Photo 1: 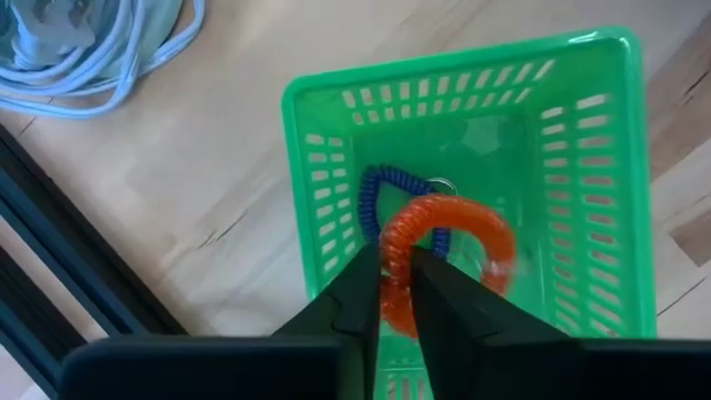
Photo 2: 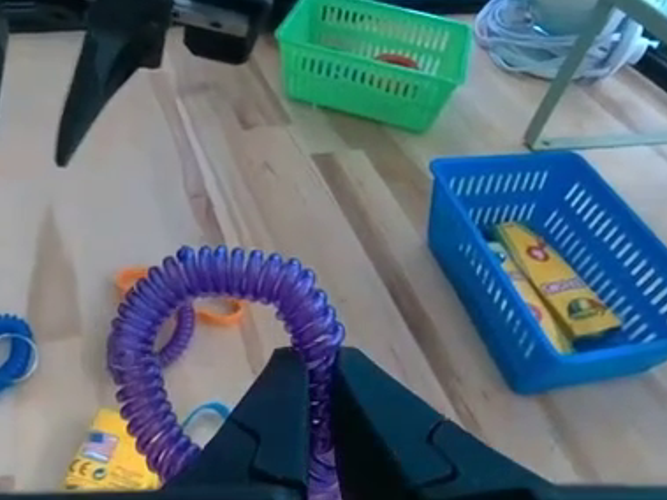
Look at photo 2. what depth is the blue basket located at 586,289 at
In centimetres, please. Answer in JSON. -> {"value_cm": 36.8}
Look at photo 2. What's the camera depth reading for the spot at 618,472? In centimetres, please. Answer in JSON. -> {"value_cm": 30.4}
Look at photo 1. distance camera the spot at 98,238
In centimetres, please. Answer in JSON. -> {"value_cm": 19.8}
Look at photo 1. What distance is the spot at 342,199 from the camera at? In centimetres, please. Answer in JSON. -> {"value_cm": 16.2}
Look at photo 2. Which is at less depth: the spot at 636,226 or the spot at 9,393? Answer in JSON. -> {"value": "spot at 9,393"}
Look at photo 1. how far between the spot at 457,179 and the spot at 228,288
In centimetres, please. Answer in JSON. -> {"value_cm": 13.3}
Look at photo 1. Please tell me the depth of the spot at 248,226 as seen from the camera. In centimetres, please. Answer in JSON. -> {"value_cm": 18.9}
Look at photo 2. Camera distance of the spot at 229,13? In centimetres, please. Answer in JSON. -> {"value_cm": 24.9}
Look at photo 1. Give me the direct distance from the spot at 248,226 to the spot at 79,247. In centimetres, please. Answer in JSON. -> {"value_cm": 9.0}
